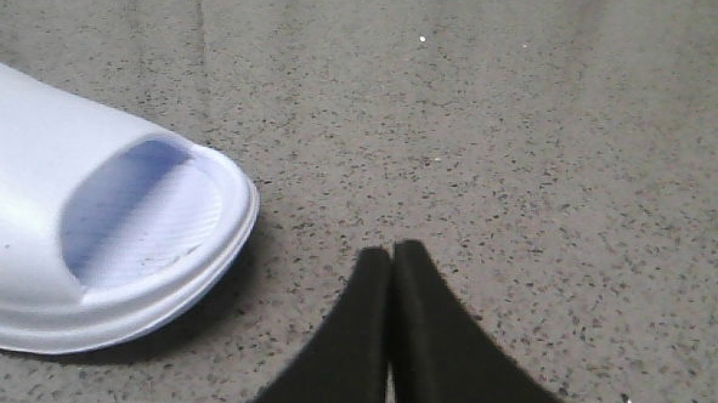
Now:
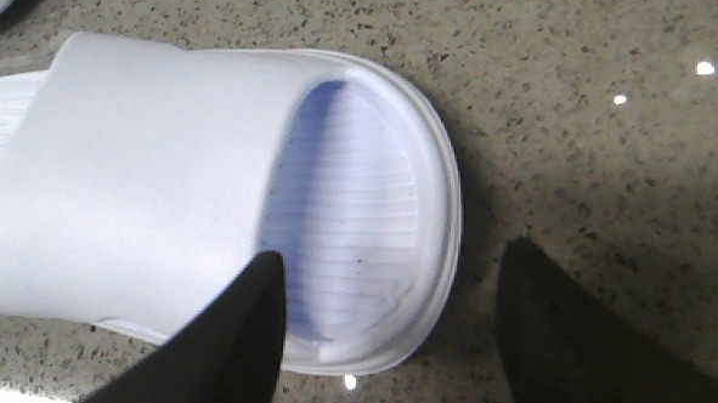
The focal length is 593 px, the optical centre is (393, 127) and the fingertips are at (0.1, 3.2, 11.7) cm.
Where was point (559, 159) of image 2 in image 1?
[333, 249]
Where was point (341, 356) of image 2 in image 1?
[100, 299]
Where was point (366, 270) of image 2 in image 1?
[149, 263]
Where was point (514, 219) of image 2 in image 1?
[286, 279]
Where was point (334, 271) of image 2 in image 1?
[123, 262]
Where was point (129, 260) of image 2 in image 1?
out of view
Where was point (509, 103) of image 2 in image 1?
[307, 214]
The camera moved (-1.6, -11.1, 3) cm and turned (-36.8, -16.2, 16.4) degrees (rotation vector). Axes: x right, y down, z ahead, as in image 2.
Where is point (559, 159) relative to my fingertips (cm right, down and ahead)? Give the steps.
In image 1: (333, 249)
Lens distortion: small
Corrected for the turn = (333, 249) rotated by (36.8, 16.2, -16.4) degrees = (488, -163)
Parallax in y = -163 - 159 = -322 px
Pixels from centre = -163 - 127 = -290 px
Depth = (focal length × move down - pixels from centre × move ahead) / parallax = (593 × (-11.1) - (-290) × 3) / (-322) = (-6582.3 - (-870)) / (-322) = -5712.3 / (-322) = 17.7 cm
Right of the camera = (x - centre x) × depth / focal length = (559 - 393) × 17.7 / 593 = 5.0 cm
Down from the camera = (y - centre y) × depth / focal length = (159 - 127) × 17.7 / 593 = 1.0 cm
Offset = (right, down, depth) - fingertips = (5.0, 1.0, 17.7) - (0.1, 3.2, 11.7) = (4.9, -2.2, 6.0) cm
Between the fingers? no
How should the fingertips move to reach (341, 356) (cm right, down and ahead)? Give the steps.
In image 1: (100, 299)
Lens distortion: small
Corrected for the turn = (100, 299) rotated by (36.8, 16.2, -16.4) degrees = (292, -43)
Parallax in y = -43 - 356 = -399 px
Pixels from centre = -43 - 127 = -170 px
Depth = (focal length × move down - pixels from centre × move ahead) / parallax = (593 × (-11.1) - (-170) × 3) / (-399) = (-6582.3 - (-510)) / (-399) = -6072.3 / (-399) = 15.2 cm
Right of the camera = (x - centre x) × depth / focal length = (341 - 393) × 15.2 / 593 = -1.3 cm
Down from the camera = (y - centre y) × depth / focal length = (356 - 127) × 15.2 / 593 = 5.9 cm
Offset = (right, down, depth) - fingertips = (-1.3, 5.9, 15.2) - (0.1, 3.2, 11.7) = (-1.4, 2.7, 3.5) cm
Between the fingers? no
